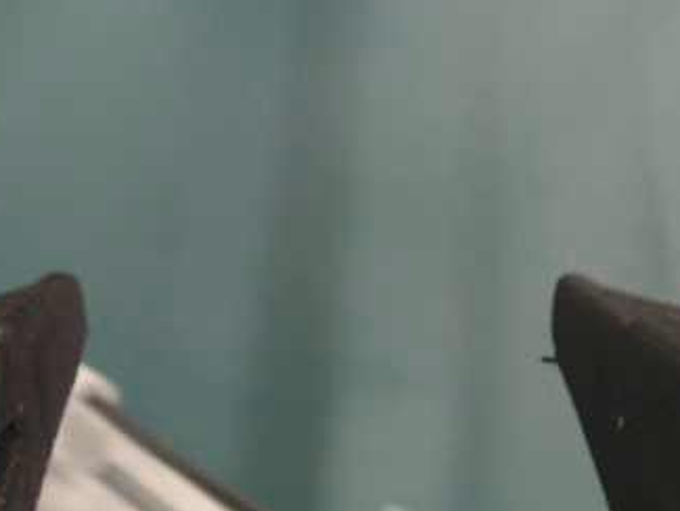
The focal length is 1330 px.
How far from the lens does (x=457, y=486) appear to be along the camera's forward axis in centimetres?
47.1

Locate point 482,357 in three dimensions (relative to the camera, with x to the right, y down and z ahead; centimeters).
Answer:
(5.5, 3.9, 51.1)

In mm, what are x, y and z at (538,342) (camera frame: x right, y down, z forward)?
(78, 34, 521)

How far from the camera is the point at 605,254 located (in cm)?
56.0

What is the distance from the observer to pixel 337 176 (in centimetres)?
55.9

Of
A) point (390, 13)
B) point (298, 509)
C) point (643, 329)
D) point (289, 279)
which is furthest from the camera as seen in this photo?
point (390, 13)

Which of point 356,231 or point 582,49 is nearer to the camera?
point 356,231

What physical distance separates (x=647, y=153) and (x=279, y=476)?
25.2 centimetres

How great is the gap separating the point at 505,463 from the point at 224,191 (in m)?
0.16

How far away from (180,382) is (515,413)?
125 millimetres

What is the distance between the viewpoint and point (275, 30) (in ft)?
2.00

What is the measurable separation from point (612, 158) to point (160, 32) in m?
0.21

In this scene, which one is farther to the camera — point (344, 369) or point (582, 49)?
point (582, 49)

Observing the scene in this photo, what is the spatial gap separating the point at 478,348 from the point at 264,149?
0.12 m

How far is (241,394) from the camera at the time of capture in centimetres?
47.8

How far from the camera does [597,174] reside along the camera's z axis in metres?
0.59

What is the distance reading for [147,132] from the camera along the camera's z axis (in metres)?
0.55

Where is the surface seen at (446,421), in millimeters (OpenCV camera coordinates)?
(39, 61, 488)

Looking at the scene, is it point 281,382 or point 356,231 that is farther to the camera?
point 356,231

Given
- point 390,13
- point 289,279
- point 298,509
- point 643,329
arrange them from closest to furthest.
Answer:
1. point 643,329
2. point 298,509
3. point 289,279
4. point 390,13

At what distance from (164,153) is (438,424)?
16.1 cm

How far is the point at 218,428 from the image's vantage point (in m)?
0.47

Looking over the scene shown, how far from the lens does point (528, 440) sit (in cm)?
49.0
